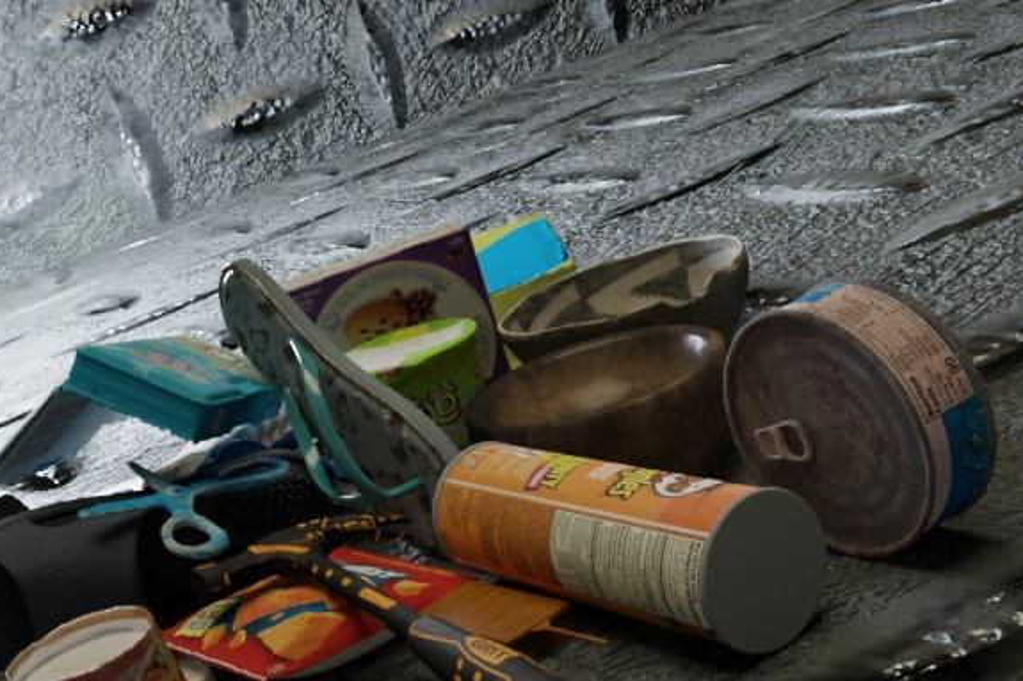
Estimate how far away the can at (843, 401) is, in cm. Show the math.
Edge pixels: (858, 278), (858, 556)
Physical size across the view ≈ 13.4 cm
Apparent size = 556 − 278 = 278 px
Focal length ≈ 1630 px
Distance = focal length × physical size / apparent size = 1630 × 13.4 / 278 = 78.6 cm
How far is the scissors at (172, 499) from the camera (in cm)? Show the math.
Edge pixels: (78, 516), (293, 464)
Physical size across the view ≈ 13.0 cm
Apparent size = √((293 − 78)² + (516 − 464)²) = 221 px
Distance = focal length × physical size / apparent size = 1630 × 13.0 / 221 = 95.9 cm
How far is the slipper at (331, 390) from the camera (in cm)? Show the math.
Edge pixels: (228, 265), (434, 547)
Physical size across the view ≈ 21.6 cm
Apparent size = √((434 − 228)² + (547 − 265)²) = 349 px
Distance = focal length × physical size / apparent size = 1630 × 21.6 / 349 = 100.9 cm
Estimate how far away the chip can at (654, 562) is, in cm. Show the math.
Edge pixels: (434, 517), (824, 581)
Physical size across the view ≈ 19.8 cm
Apparent size = √((824 − 434)² + (581 − 517)²) = 395 px
Distance = focal length × physical size / apparent size = 1630 × 19.8 / 395 = 81.7 cm
